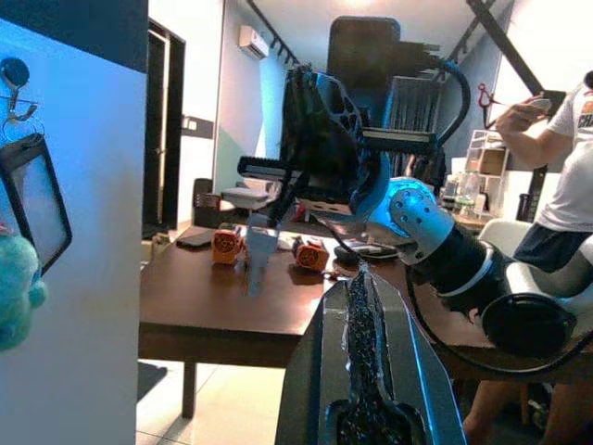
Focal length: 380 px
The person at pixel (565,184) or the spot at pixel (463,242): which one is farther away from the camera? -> The person at pixel (565,184)
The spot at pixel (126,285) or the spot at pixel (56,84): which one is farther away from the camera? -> The spot at pixel (126,285)
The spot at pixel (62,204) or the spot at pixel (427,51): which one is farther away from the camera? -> The spot at pixel (62,204)
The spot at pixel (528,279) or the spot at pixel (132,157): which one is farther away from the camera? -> The spot at pixel (132,157)
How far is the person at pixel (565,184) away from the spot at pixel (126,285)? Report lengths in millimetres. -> Roughly 1132 millimetres
